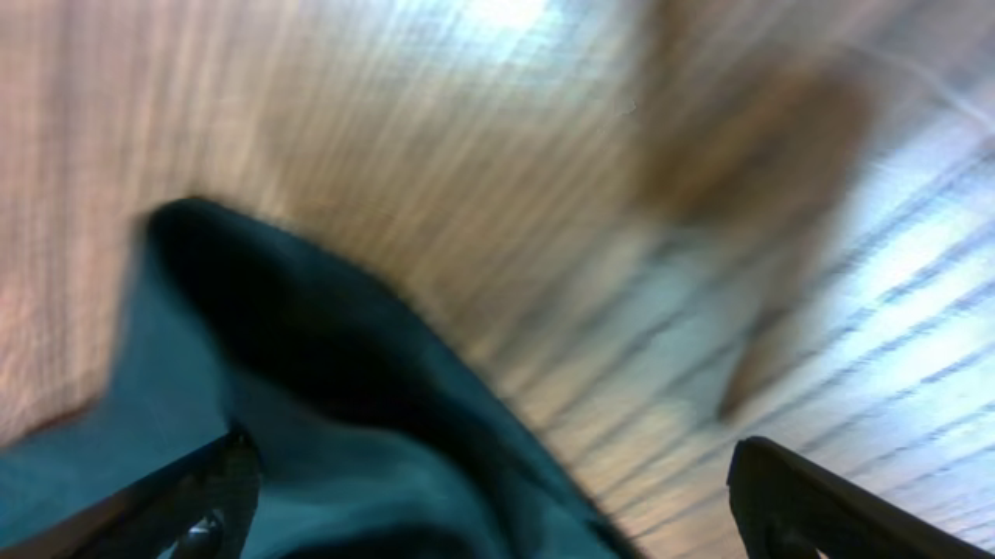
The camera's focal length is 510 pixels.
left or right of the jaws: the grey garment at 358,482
left
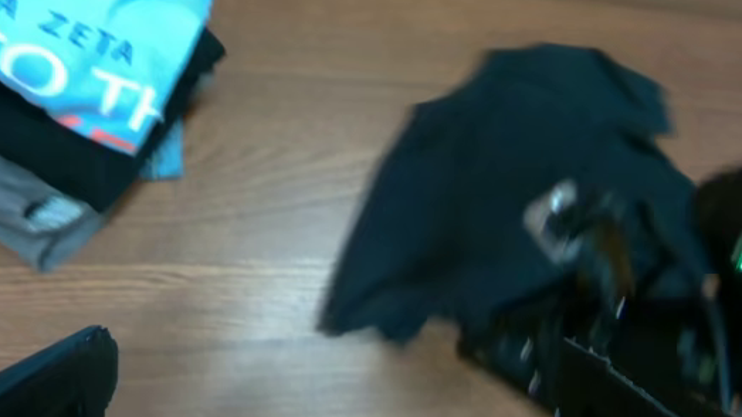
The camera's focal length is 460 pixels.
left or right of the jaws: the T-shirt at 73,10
left
